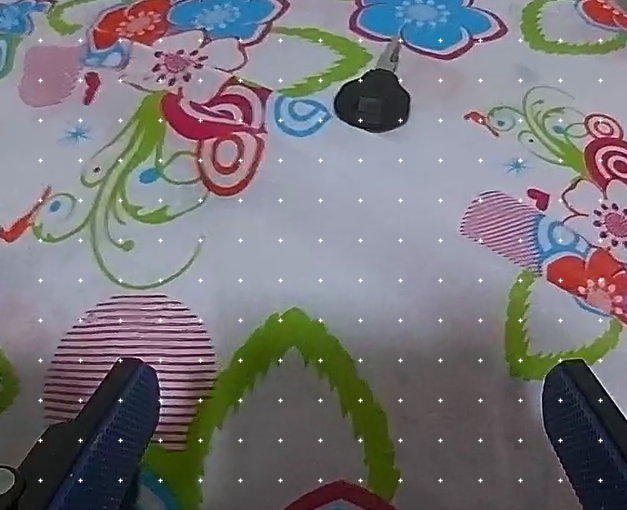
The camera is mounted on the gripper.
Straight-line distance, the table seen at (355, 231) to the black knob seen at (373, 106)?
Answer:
6.1 cm
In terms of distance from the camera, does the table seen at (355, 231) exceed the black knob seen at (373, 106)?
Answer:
no
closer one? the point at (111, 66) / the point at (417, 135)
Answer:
the point at (417, 135)
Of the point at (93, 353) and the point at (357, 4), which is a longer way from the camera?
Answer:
the point at (357, 4)
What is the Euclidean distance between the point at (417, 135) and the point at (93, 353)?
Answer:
14.2 cm
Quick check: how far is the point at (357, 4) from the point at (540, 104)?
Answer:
12.0 cm
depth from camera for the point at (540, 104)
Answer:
21.7 cm
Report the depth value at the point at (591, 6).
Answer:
26.8 cm
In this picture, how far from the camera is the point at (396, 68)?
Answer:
24.0 cm
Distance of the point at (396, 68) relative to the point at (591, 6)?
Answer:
13.7 cm
